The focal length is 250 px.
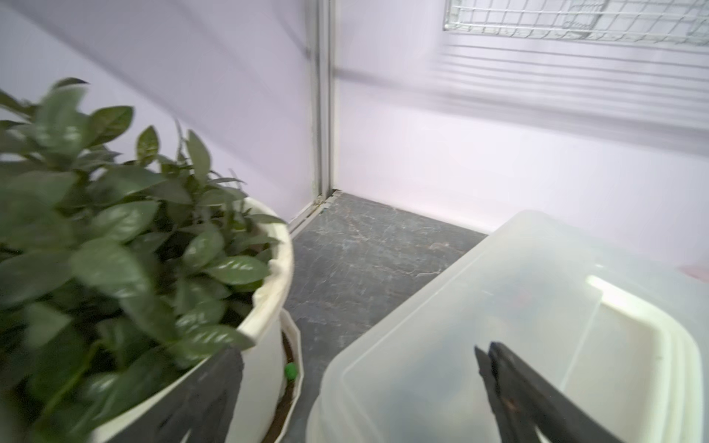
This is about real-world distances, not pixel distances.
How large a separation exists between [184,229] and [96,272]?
0.05 metres

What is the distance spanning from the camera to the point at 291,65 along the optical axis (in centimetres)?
38.0

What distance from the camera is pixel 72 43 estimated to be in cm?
18.2

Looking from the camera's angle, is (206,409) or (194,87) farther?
(194,87)

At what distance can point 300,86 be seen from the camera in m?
0.41

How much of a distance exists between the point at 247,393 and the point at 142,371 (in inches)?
3.75

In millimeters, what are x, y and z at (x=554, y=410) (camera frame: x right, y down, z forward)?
(51, 46, 63)

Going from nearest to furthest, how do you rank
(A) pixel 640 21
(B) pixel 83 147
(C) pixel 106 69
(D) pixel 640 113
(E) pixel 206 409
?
1. (E) pixel 206 409
2. (B) pixel 83 147
3. (C) pixel 106 69
4. (A) pixel 640 21
5. (D) pixel 640 113

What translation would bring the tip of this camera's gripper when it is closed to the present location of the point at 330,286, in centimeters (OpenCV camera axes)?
(-3.3, 3.1, 22.3)

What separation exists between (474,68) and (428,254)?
0.871ft

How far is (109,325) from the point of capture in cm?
9.2

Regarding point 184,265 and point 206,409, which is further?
point 184,265

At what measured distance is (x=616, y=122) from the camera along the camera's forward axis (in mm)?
335

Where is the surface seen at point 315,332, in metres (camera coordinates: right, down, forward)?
(-0.043, 0.115, 0.268)

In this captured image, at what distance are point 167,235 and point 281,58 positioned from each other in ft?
1.09

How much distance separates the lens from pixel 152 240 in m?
0.11

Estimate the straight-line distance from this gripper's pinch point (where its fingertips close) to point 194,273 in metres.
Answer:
0.08

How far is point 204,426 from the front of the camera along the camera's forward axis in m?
0.08

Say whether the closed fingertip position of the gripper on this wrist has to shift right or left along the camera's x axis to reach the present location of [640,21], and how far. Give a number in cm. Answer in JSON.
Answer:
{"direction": "right", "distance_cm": 28.7}

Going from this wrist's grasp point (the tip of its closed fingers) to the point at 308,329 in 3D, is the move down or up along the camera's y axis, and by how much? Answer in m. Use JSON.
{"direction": "down", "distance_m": 0.062}

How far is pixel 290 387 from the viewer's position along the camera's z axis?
0.22 m

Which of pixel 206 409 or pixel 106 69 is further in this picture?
pixel 106 69

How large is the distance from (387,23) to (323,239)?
0.32m

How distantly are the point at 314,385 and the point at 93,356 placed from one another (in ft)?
0.57

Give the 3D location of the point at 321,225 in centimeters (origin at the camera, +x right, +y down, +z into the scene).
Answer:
(-5.8, 1.1, 42.4)

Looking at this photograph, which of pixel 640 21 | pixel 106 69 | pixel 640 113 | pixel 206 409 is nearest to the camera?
pixel 206 409

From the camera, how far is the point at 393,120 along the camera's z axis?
1.426ft
